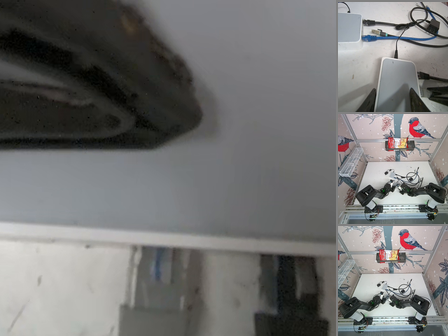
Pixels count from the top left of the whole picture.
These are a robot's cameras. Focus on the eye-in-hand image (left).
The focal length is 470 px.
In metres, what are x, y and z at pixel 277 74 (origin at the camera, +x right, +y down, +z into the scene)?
(0.023, -0.020, 0.103)

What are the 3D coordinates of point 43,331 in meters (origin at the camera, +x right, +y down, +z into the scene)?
(-0.027, 0.032, 0.102)

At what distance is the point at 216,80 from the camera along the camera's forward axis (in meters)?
0.10

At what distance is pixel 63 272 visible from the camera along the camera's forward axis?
0.347ft

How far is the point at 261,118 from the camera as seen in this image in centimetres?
10.0

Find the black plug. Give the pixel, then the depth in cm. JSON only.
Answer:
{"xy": [288, 335], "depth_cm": 9.9}

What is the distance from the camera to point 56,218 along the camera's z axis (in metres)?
0.09

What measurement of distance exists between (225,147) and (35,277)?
0.160 feet

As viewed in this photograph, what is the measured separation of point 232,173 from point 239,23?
0.03 metres

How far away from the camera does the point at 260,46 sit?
0.339ft

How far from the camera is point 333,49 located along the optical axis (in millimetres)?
107

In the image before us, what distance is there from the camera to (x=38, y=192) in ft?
0.28

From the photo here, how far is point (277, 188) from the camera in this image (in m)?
0.10

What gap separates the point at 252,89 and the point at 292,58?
1.2cm
